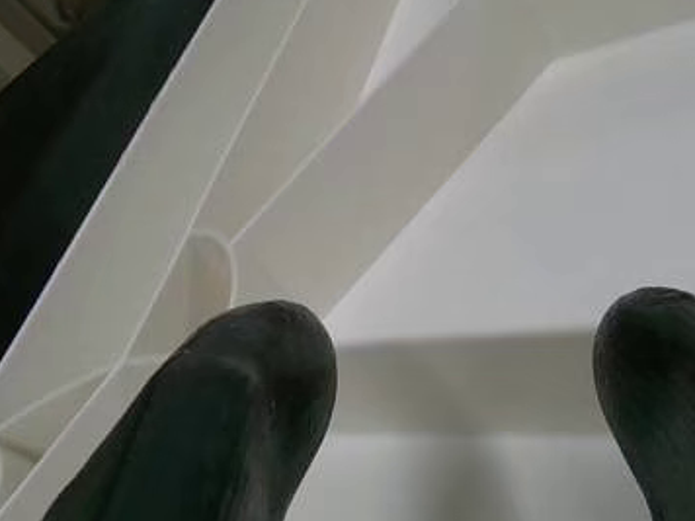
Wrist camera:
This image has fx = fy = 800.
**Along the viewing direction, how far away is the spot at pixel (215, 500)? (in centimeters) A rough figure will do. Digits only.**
6

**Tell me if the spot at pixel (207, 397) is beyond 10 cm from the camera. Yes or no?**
No.

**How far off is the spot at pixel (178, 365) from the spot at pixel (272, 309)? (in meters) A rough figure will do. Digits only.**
0.02

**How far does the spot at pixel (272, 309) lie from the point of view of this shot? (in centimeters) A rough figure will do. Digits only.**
9

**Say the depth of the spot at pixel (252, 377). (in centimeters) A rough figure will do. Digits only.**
8

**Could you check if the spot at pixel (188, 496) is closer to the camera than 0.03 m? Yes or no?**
No.

